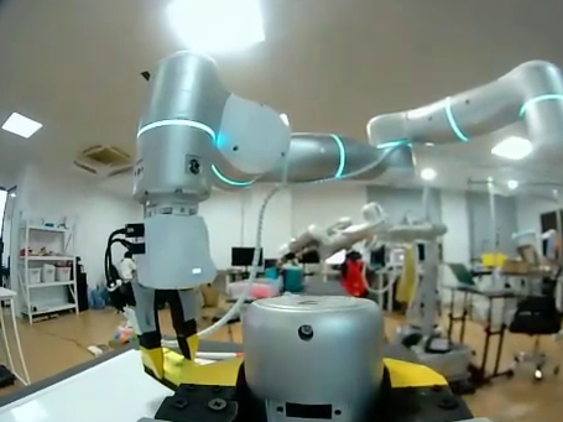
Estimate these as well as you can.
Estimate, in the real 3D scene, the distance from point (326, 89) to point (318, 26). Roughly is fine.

0.9 meters or so.

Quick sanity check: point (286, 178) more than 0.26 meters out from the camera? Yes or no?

yes

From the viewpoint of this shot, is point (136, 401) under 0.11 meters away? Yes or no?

no

